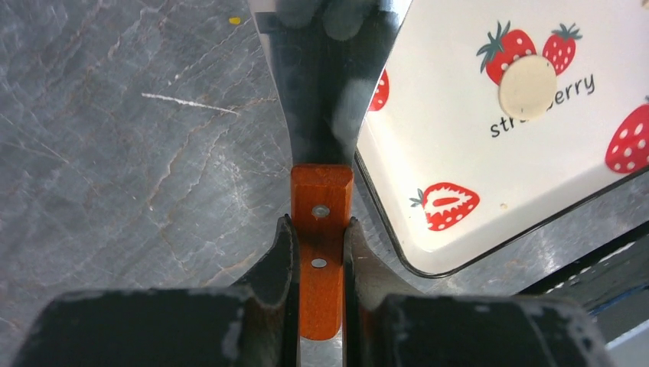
Query: Out of the point at <628, 219> and the scraper at <325, 84>, which is closer in?
Result: the scraper at <325, 84>
Query: Figure out whether the point at <569, 235> or the point at <216, 145> is nearer the camera.
Result: the point at <216, 145>
Query: What distance is there between the point at <601, 180> and the scraper at <325, 84>?
Result: 344 millimetres
Query: Which is farther out, the point at <458, 74> or the point at <537, 254>?
Result: the point at <537, 254>
Query: The point at <629, 263> is how far from the camera?
Result: 367 millimetres
Query: camera to the point at <601, 180> distance pls
Result: 325 millimetres
